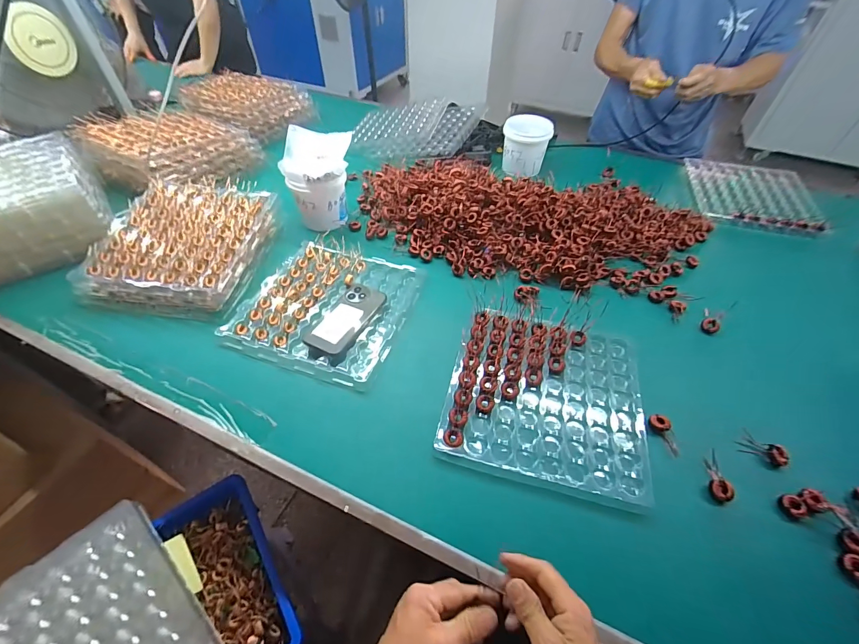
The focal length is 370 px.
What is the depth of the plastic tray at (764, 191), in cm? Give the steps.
Edge pixels: (689, 188), (818, 206)
Actual size ≈ 33.5 cm
Apparent size = √((818 − 689)² + (206 − 188)²) = 130 px
Depth = focal length × actual size ÷ apparent size = 370 × 33.5 ÷ 130 = 95.3 cm
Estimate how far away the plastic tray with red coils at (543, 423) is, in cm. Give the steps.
Edge pixels: (438, 423), (652, 481)
Actual size ≈ 33.7 cm
Apparent size = √((652 − 438)² + (481 − 423)²) = 222 px
Depth = focal length × actual size ÷ apparent size = 370 × 33.7 ÷ 222 = 56.2 cm
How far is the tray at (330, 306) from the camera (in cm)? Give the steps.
Edge pixels: (243, 301), (389, 351)
Actual size ≈ 29.2 cm
Apparent size = √((389 − 243)² + (351 − 301)²) = 154 px
Depth = focal length × actual size ÷ apparent size = 370 × 29.2 ÷ 154 = 70.2 cm
